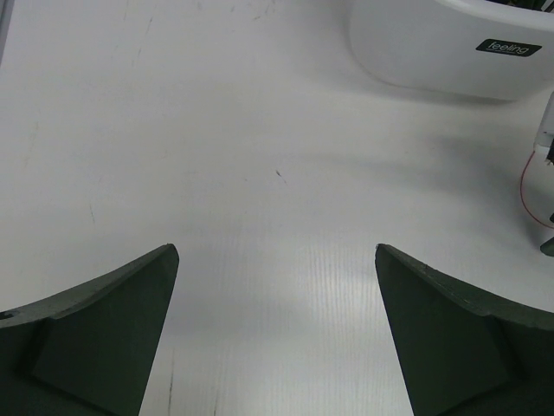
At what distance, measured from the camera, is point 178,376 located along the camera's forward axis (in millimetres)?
305

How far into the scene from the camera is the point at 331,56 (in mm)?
364

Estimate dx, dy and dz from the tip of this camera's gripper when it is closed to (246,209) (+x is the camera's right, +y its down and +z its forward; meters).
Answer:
(-0.030, -0.021, 0.183)

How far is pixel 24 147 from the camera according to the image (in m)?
0.333

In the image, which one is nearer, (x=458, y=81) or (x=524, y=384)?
(x=524, y=384)

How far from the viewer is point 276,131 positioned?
1.140 feet

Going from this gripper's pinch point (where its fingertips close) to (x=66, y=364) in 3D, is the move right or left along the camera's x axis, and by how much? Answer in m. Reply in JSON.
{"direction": "left", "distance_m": 0.045}

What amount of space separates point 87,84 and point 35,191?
0.121 metres

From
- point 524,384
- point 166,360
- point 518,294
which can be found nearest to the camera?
point 524,384

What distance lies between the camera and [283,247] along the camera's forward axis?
32.8cm

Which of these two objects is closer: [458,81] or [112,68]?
[458,81]

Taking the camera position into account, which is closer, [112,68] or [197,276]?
[197,276]

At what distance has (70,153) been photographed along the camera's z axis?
0.334m

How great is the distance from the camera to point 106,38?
357 mm

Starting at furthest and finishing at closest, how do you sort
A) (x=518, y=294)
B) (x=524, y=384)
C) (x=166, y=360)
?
(x=518, y=294) → (x=166, y=360) → (x=524, y=384)

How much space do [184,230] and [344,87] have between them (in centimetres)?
22.2

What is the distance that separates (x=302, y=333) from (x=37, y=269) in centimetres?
25.5

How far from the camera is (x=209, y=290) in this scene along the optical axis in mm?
319

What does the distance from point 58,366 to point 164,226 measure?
264 mm

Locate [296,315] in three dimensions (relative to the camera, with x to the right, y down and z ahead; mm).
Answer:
(16, 95, 318)

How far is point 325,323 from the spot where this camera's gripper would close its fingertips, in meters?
0.195

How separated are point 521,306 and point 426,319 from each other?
0.026m

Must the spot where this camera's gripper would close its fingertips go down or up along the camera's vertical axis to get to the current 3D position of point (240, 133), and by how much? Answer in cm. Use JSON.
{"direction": "up", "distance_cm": 9.9}

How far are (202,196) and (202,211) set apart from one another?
1.5 centimetres

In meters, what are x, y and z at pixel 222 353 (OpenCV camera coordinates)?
(-0.052, 0.128, 0.310)

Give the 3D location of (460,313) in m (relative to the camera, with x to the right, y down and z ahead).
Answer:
(0.043, 0.024, 0.080)

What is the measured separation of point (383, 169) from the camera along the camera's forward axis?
13.62 inches
